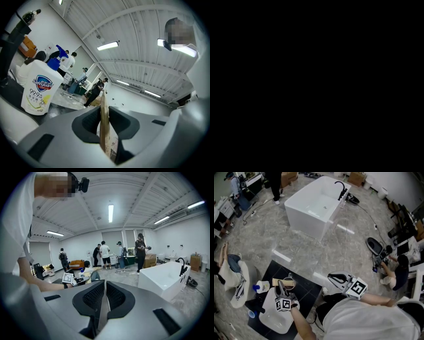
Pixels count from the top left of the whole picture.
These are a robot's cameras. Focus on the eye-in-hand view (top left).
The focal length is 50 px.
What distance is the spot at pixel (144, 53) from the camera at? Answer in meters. 1.35 m
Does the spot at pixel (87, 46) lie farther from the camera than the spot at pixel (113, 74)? No
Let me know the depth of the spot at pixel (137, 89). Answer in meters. 3.53 m
